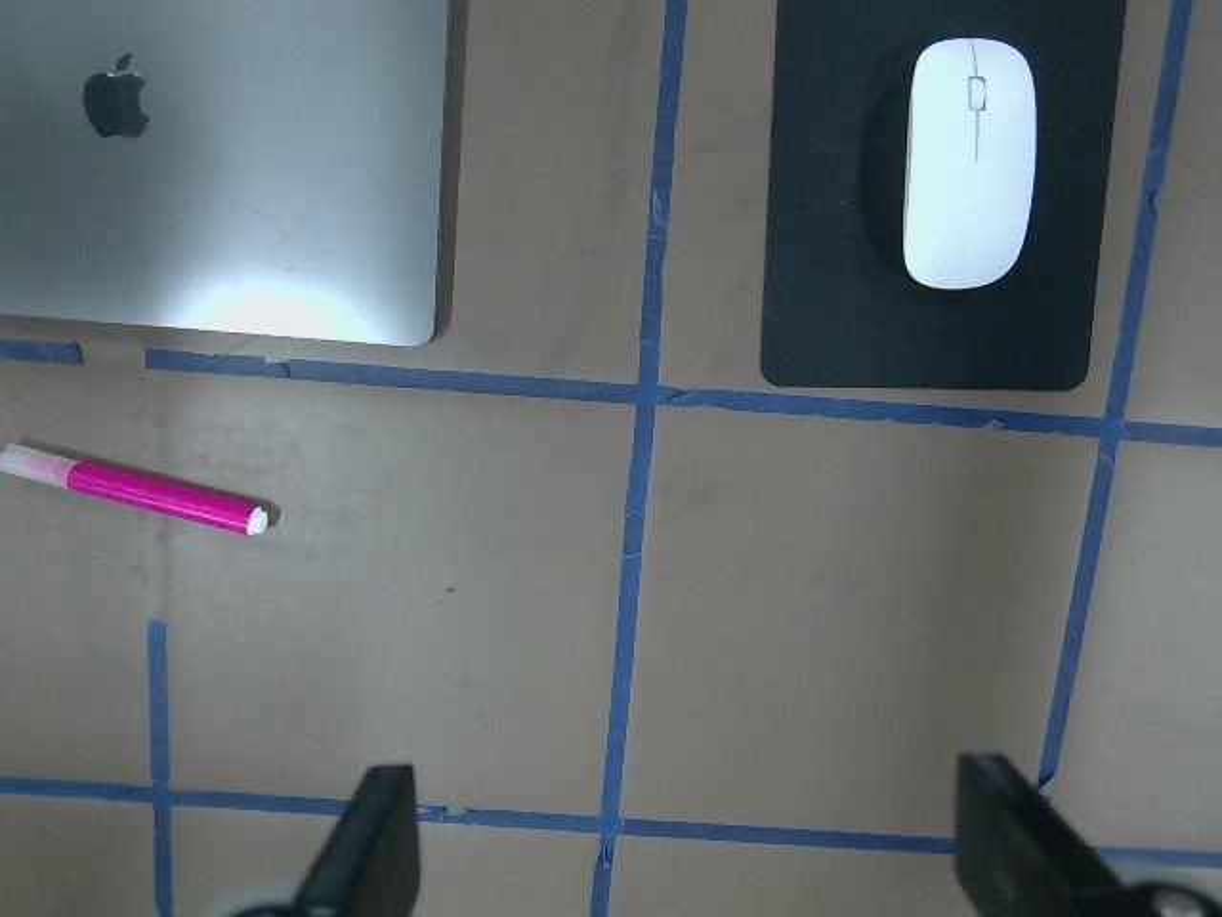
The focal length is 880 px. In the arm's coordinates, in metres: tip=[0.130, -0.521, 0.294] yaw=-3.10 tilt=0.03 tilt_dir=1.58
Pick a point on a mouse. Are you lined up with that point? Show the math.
Mouse: at (969, 180)
Where the gripper would land: (641, 500)
Gap right in the image ≈ 0.151 m
Gap up in the image ≈ 0.153 m
Image right, in the arm's axes = (cos(yaw), sin(yaw)) = (cos(-3.10), sin(-3.10)) = (-0.999, -0.042)
Image up, in the arm's axes = (-sin(yaw), cos(yaw)) = (0.042, -0.999)
Move = gap right × image right + gap up × image up = 0.151 × (-0.999, -0.042) + 0.153 × (0.042, -0.999) = (-0.144, -0.159) m
Goal = tip + move = (0.130, -0.521) + (-0.144, -0.159) = (-0.014, -0.680) m
Distance to move = √((-0.144)² + (-0.159)²) = 0.215 m
Lined up (within 0.02 m)? 0.215 ≥ 0.02, so no
